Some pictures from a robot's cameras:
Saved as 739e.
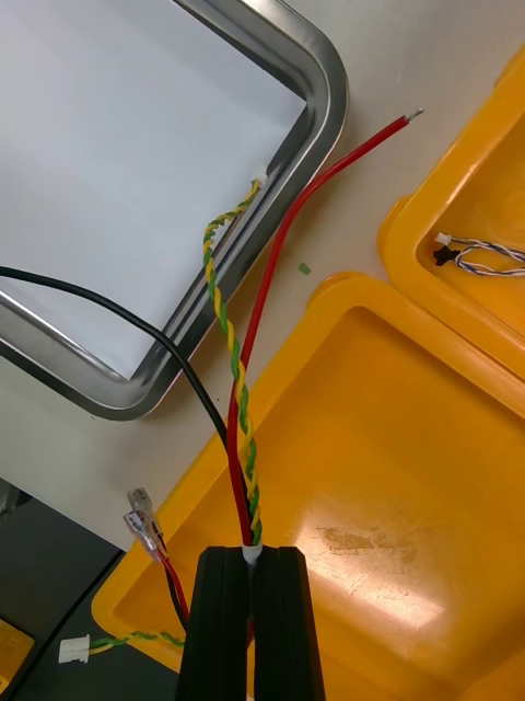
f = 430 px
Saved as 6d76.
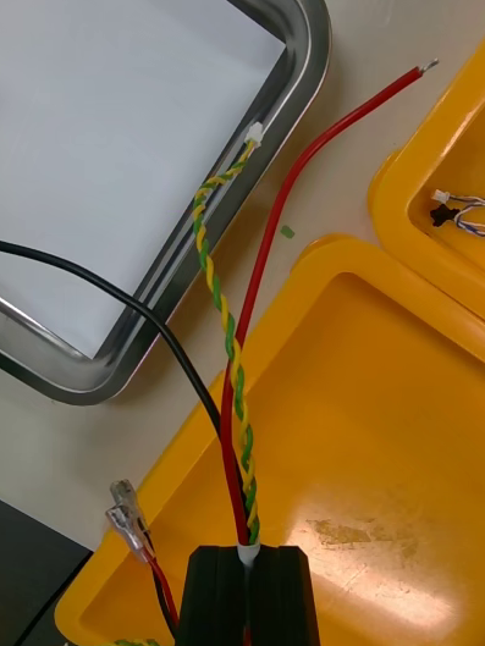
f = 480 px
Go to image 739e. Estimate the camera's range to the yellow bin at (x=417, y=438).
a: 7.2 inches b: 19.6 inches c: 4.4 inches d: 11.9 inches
d
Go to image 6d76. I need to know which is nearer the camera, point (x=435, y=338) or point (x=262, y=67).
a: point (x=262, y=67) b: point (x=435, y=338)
a
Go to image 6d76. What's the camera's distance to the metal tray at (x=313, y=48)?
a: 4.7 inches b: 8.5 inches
b
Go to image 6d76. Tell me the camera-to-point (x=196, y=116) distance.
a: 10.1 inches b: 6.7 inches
a
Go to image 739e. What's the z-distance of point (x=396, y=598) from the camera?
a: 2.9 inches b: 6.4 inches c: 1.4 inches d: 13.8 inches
d
